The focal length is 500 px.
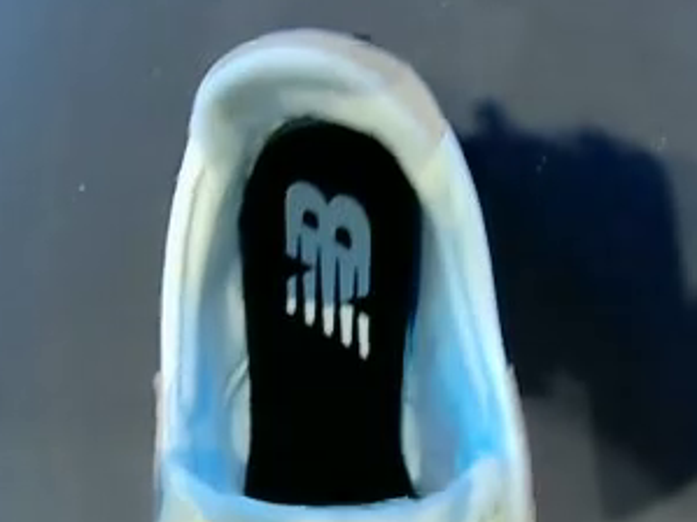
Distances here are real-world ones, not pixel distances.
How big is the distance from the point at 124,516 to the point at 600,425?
0.247m

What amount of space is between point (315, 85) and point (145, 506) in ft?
0.730

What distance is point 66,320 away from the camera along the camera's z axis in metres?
0.218

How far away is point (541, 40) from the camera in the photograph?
0.201m

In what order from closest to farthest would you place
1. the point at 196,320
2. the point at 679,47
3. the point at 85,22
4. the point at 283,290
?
the point at 196,320 < the point at 283,290 < the point at 679,47 < the point at 85,22

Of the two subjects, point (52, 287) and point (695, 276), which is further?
point (52, 287)

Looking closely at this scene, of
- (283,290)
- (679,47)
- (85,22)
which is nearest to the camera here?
(283,290)

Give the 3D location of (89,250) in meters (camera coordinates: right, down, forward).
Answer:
(-0.124, -0.012, 0.217)

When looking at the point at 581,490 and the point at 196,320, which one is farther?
the point at 581,490

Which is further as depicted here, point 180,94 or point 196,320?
point 180,94

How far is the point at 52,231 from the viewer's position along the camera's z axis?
0.718 ft

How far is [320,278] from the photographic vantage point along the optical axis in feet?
0.546

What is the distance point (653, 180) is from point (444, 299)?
0.141 meters

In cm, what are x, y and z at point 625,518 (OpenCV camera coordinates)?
(14.3, 12.2, 19.6)

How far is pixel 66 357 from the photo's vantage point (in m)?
0.219

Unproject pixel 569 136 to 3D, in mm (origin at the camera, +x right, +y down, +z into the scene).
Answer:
(95, -60, 200)

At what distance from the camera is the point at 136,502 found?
216mm

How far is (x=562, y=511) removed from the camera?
0.654 feet

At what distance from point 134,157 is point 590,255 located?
210 mm

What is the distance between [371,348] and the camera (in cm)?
16.6

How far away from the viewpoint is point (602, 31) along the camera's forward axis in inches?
7.80

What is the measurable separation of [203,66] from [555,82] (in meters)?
0.156

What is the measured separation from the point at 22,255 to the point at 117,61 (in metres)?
0.109
